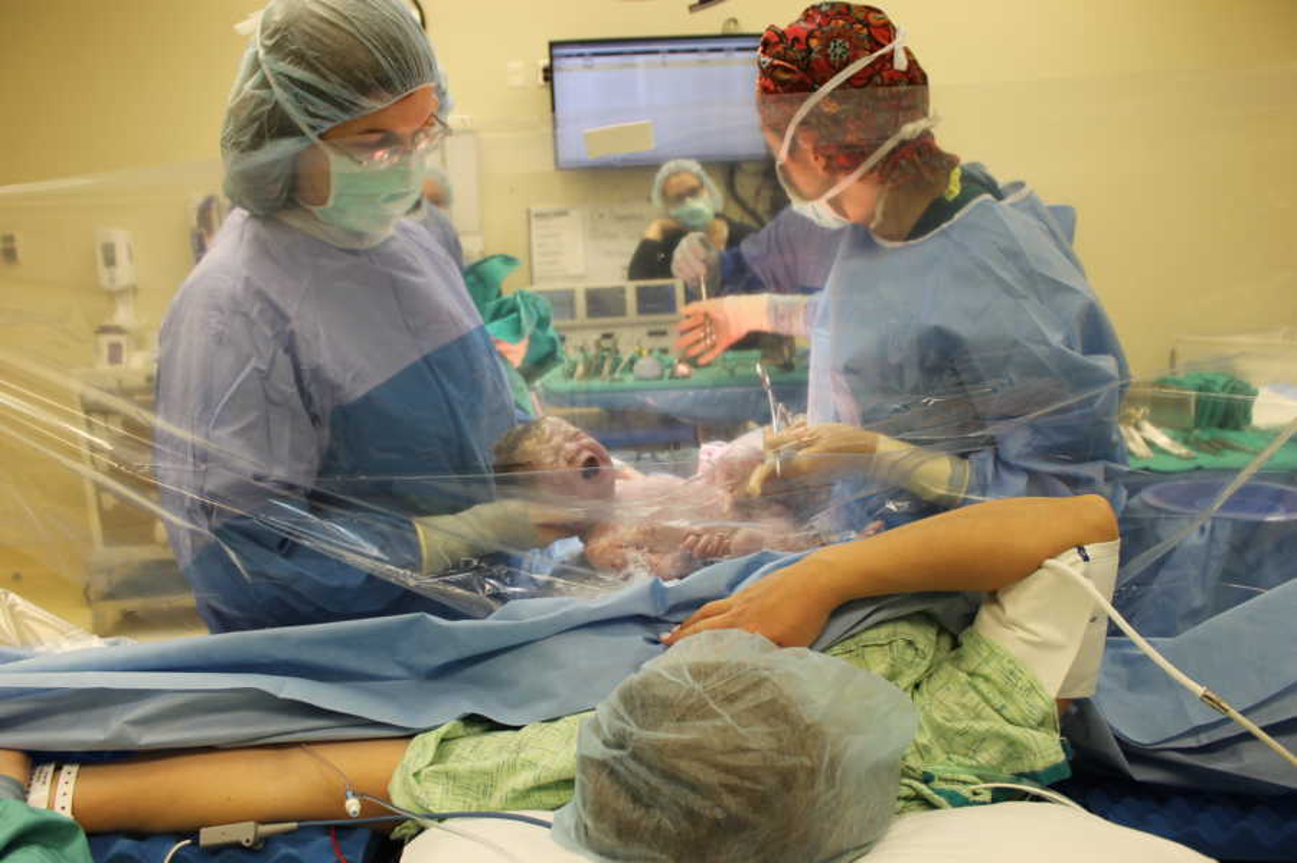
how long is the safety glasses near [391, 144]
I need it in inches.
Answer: ~5.8 in
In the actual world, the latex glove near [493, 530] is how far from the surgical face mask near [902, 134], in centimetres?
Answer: ~73.6 cm
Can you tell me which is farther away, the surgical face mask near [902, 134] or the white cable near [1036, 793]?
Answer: the surgical face mask
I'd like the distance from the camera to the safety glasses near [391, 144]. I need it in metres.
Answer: ~1.624 m
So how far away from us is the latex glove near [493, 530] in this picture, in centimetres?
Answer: ~167.7 cm
